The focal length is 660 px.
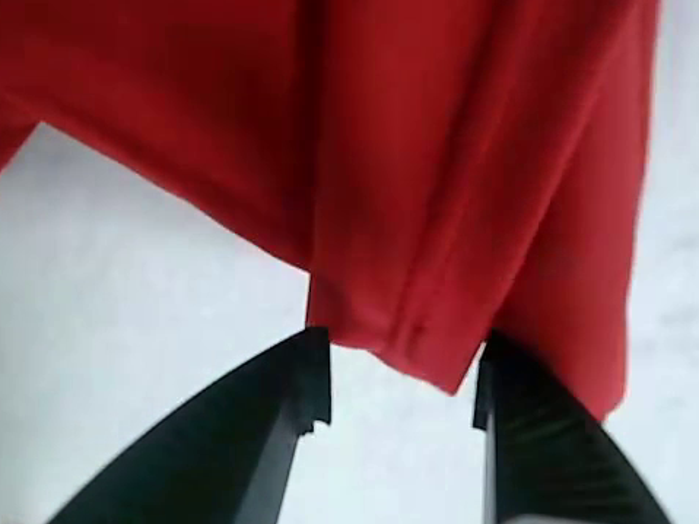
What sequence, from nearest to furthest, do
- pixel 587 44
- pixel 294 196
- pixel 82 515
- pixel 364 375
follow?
pixel 82 515 < pixel 587 44 < pixel 294 196 < pixel 364 375

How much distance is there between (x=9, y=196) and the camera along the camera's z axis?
0.143 metres

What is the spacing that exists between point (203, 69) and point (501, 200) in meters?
0.060

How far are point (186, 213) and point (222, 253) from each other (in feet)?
0.038

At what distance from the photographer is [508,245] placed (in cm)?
12.1

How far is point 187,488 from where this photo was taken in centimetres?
8.8

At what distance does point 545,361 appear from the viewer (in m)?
0.122

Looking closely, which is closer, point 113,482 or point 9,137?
point 113,482

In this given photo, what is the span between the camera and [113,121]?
0.408 feet

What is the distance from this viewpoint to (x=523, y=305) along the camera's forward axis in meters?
0.123

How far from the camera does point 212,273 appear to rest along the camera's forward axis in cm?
14.9

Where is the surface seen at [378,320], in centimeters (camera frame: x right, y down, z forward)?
(0.6, 1.2, 13.6)

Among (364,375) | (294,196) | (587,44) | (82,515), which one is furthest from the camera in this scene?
(364,375)

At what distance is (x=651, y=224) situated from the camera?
0.136 meters

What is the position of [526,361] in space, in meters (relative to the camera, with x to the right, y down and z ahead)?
(0.032, 0.018, 0.120)

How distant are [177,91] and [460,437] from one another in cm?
10.6

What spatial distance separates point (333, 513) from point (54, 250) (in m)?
0.100

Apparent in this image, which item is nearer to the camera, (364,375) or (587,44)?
(587,44)

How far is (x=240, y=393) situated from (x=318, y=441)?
65mm

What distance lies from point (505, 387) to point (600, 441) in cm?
1.9

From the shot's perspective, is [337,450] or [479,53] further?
[337,450]

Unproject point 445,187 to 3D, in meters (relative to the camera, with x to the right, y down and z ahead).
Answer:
(0.018, -0.014, 0.125)

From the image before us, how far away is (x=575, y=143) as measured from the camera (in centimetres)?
11.4
